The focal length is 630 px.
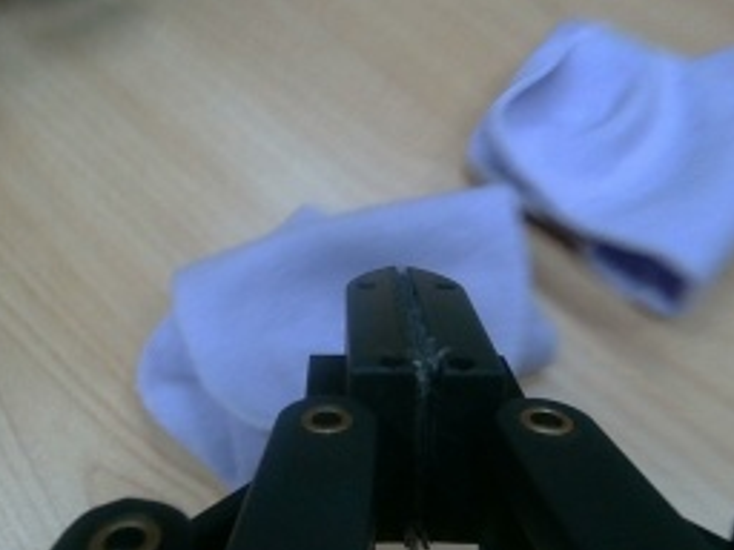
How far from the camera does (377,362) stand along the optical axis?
0.079 metres

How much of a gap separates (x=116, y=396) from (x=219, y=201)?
6.5cm

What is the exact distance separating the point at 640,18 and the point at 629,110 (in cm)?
7.8

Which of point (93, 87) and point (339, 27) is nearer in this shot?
point (93, 87)

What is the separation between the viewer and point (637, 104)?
0.187 m

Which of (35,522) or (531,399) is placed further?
(35,522)

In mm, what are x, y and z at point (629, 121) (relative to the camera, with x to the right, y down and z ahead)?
(75, -44, 184)

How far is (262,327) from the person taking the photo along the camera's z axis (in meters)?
0.151

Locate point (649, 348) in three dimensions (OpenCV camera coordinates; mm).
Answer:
(75, 19, 168)

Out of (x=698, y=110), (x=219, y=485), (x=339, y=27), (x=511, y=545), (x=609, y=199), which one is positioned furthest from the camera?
(x=339, y=27)

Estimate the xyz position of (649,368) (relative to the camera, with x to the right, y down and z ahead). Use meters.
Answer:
(0.073, 0.024, 0.165)

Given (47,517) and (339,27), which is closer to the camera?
(47,517)

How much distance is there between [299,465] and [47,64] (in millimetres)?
208

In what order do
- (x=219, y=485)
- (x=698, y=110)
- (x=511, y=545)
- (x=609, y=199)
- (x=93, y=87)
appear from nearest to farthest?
(x=511, y=545)
(x=219, y=485)
(x=609, y=199)
(x=698, y=110)
(x=93, y=87)

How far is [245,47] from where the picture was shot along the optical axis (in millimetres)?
224

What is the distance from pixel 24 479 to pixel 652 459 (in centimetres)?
15.0

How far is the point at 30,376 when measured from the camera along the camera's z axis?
155mm

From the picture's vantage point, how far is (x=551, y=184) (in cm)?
16.9

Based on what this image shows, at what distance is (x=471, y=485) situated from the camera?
78 mm

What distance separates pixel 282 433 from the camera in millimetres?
68

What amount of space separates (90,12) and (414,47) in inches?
4.78

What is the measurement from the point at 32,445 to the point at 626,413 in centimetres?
14.6

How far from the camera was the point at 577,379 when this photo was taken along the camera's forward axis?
162mm
